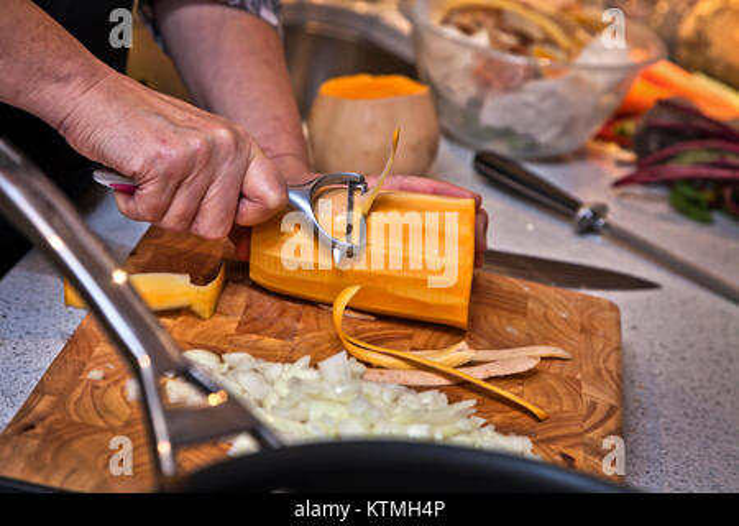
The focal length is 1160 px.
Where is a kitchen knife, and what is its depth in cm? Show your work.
Pixel: (562, 273)
Opposite edges: (483, 260), (657, 286)
Size in pixels = √((657 - 483)² + (286 - 260)²) = 176 px
Physical size ≈ 12.9 cm
Depth = focal length × physical size / size in pixels = 1160 × 12.9 / 176 = 85.0 cm
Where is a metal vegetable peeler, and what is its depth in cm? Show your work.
Pixel: (296, 201)
Opposite edges: (92, 175), (362, 221)
Size in pixels = √((362 - 92)² + (221 - 175)²) = 274 px
Physical size ≈ 16.7 cm
Depth = focal length × physical size / size in pixels = 1160 × 16.7 / 274 = 70.7 cm
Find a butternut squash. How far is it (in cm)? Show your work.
Pixel: (388, 262)
Opposite edges: (250, 258), (473, 258)
Size in pixels = 473 - 250 = 223 px
Physical size ≈ 13.8 cm
Depth = focal length × physical size / size in pixels = 1160 × 13.8 / 223 = 71.8 cm
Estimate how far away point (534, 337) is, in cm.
73.9
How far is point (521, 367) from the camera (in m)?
0.691
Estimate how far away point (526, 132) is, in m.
0.982
